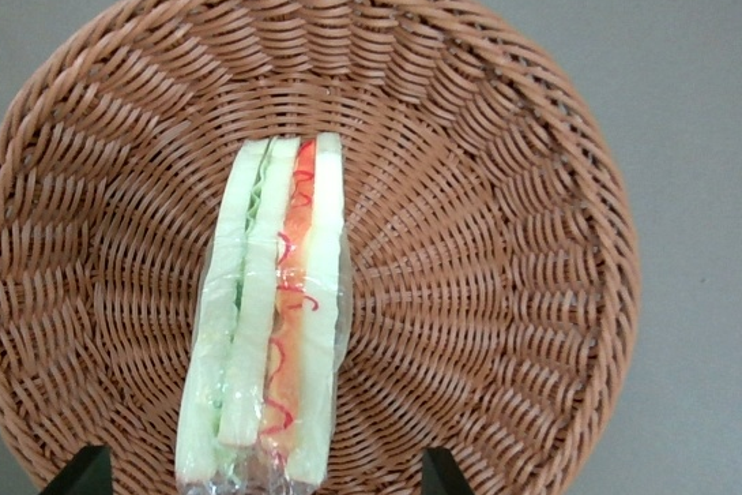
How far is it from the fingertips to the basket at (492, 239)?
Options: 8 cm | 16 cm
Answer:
16 cm
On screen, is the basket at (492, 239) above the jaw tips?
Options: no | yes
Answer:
yes
